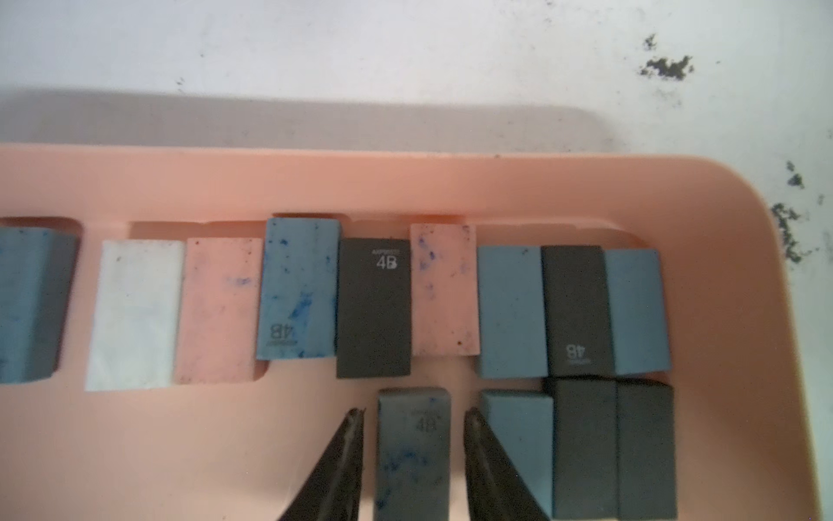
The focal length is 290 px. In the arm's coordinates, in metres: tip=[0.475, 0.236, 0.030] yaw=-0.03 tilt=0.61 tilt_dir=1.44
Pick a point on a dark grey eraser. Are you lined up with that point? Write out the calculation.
Dark grey eraser: at (414, 451)
Going straight down, the gripper lands at: (415, 424)
Gap right in the picture: about -0.001 m
Gap up in the picture: about -0.006 m
Picture right, in the arm's axes = (cos(yaw), sin(yaw)) = (cos(-0.03), sin(-0.03)) = (1.000, -0.030)
Picture up, in the arm's axes = (-sin(yaw), cos(yaw)) = (0.030, 1.000)
Move = gap right * picture right + gap up * picture up = -0.001 * (1.000, -0.030) + (-0.006) * (0.030, 1.000) = (-0.001, -0.006) m
Goal = tip + move = (0.475, 0.236) + (-0.001, -0.006) = (0.474, 0.230) m
Distance to move = sqrt((-0.001)^2 + (-0.006)^2) = 0.006 m
Lined up (within 0.02 m)? 0.006 < 0.02, so yes
